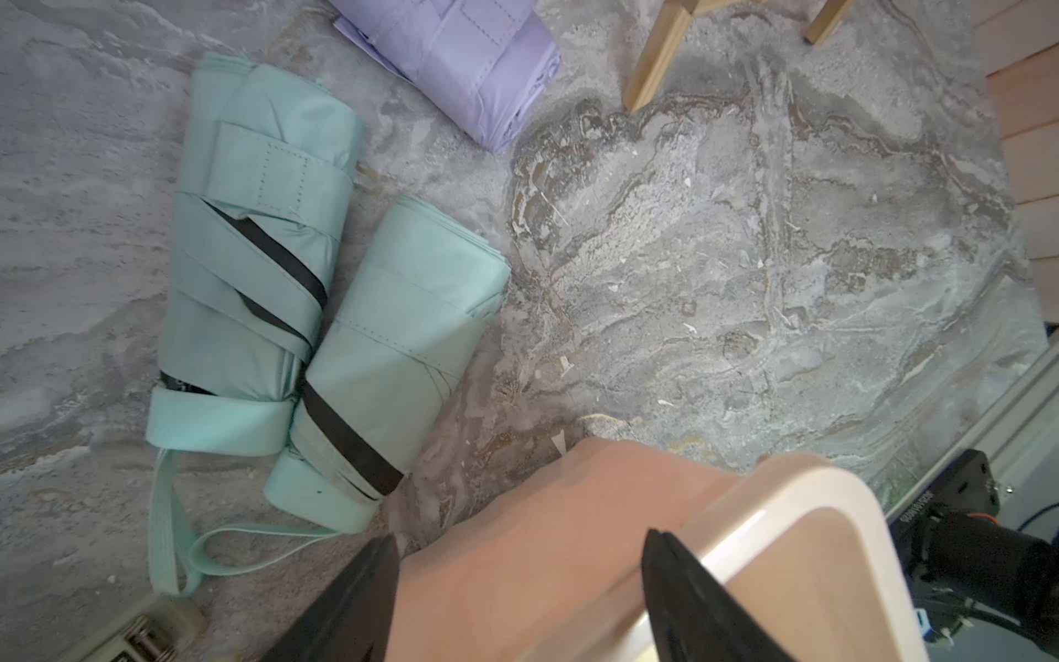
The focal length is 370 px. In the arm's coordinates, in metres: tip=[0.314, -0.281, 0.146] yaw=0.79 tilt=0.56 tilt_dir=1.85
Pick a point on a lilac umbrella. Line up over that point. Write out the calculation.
Lilac umbrella: at (476, 51)
Going straight down, the gripper lands at: (455, 432)
Gap right in the picture ≈ 0.004 m
Gap up in the picture ≈ 0.183 m
Picture right, in the arm's axes = (cos(yaw), sin(yaw)) = (cos(0.79), sin(0.79)) = (0.704, 0.710)
Picture up, in the arm's axes = (-sin(yaw), cos(yaw)) = (-0.710, 0.704)
Move = gap right * picture right + gap up * picture up = 0.004 * (0.704, 0.710) + 0.183 * (-0.710, 0.704) = (-0.127, 0.132) m
Target = tip + move = (0.314, -0.281) + (-0.127, 0.132) = (0.187, -0.149) m
Length of the move = sqrt((-0.127)^2 + 0.132^2) = 0.183 m
Lined up before the move (within 0.02 m)? 0.183 >= 0.02, so no
